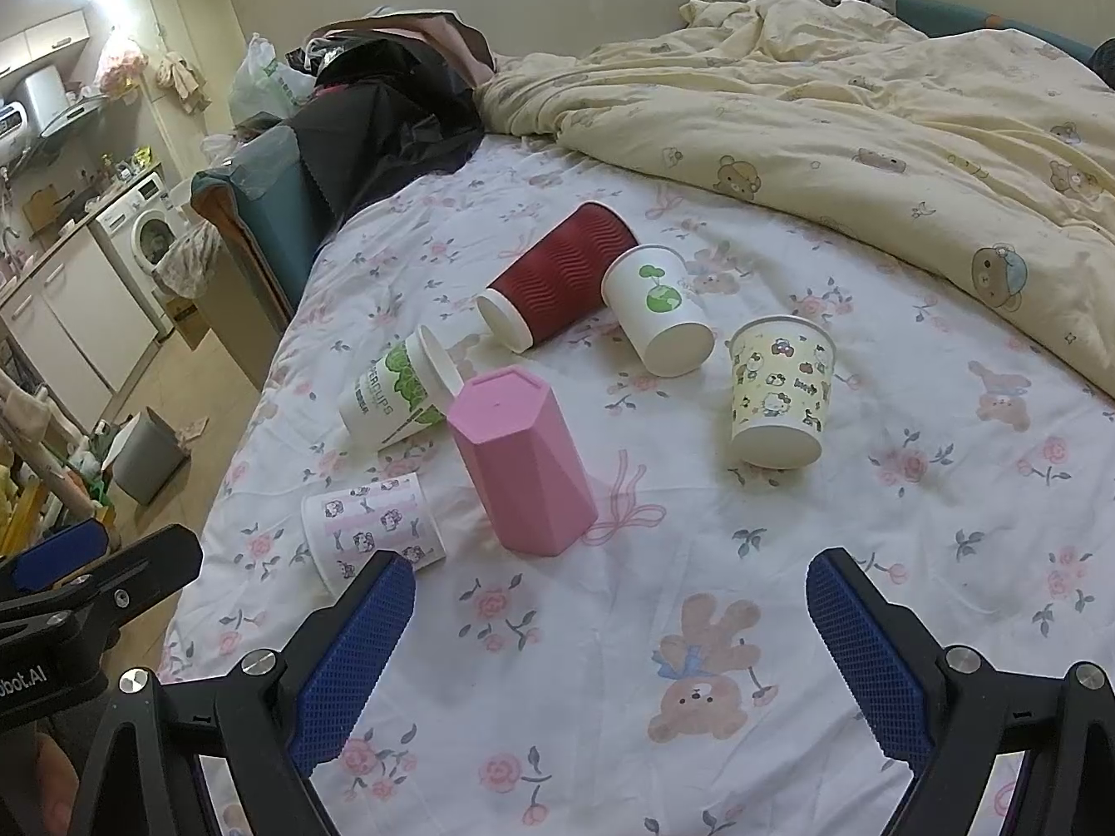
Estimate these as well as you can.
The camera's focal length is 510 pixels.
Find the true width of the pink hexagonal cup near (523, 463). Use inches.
Best guess: 2.1 inches.
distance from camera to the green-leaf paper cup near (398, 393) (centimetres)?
Looks like 32.9 centimetres.
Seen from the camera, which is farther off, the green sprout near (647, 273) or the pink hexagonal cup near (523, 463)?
Probably the green sprout.
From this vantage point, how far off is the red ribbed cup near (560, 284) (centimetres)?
Around 39.8 centimetres.
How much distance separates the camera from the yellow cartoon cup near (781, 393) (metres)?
Depth: 0.269 metres.
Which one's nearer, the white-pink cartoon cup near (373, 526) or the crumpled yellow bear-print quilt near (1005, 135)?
The white-pink cartoon cup sits closer.
